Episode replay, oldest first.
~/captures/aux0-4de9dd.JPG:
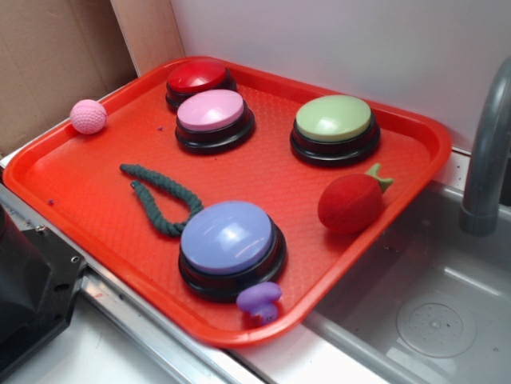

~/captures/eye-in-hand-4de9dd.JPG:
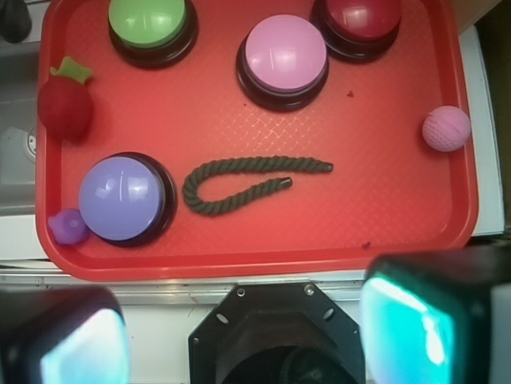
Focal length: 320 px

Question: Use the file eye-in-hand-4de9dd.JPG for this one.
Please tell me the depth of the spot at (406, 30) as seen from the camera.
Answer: approximately 0.319 m

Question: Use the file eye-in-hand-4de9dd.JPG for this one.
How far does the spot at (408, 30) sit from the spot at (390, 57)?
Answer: approximately 0.039 m

